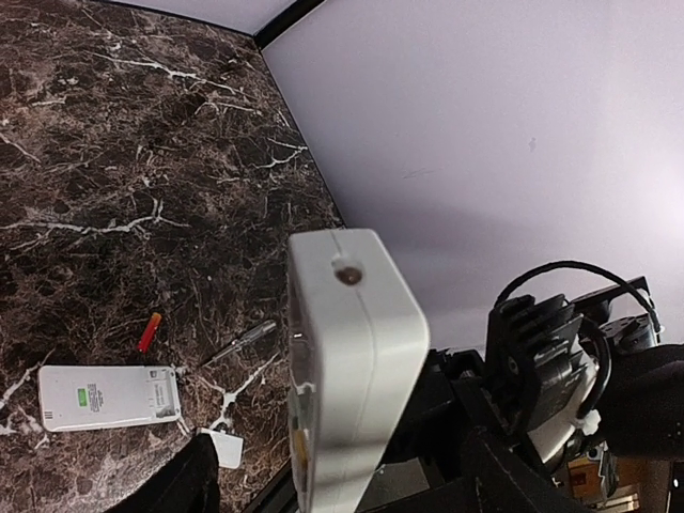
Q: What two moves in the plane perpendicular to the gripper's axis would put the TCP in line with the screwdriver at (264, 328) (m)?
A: Move 0.090 m left and 0.176 m down.
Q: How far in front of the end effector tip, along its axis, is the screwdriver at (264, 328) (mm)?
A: Approximately 310 mm.
